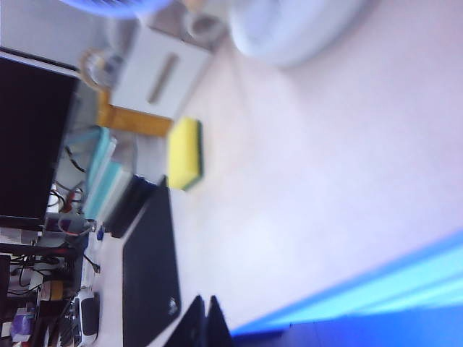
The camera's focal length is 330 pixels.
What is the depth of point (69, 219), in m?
1.241
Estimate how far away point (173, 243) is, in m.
0.553
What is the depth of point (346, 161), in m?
0.269
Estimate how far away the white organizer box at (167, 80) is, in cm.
56.9
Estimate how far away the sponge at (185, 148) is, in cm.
54.1
